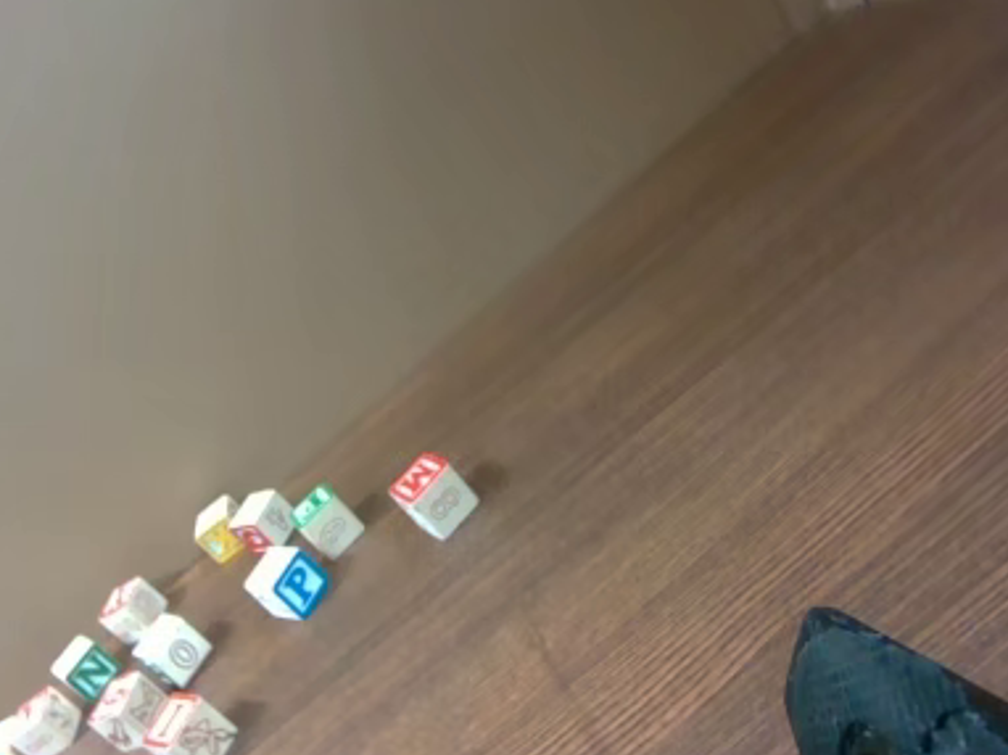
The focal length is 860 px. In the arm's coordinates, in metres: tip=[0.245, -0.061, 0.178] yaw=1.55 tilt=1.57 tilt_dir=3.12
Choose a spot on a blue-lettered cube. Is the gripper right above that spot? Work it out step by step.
Blue-lettered cube: pixel (288, 576)
Where the gripper would land: below the image
Error right in the image ≈ -0.199 m
Error up in the image ≈ 0.315 m
Image right, in the arm's axes = (cos(yaw), sin(yaw)) = (cos(1.55), sin(1.55)) = (0.021, 1.000)
Image up, in the arm's axes = (-sin(yaw), cos(yaw)) = (-1.000, 0.021)
Move = error right × image right + error up × image up = -0.199 × (0.021, 1.000) + 0.315 × (-1.000, 0.021) = (-0.319, -0.192) m
Target = tip + move = (0.245, -0.061) + (-0.319, -0.192) = (-0.074, -0.253) m
Distance to move = √((-0.319)² + (-0.192)²) = 0.372 m
Lined up (within 0.02 m)? 0.372 ≥ 0.02, so no
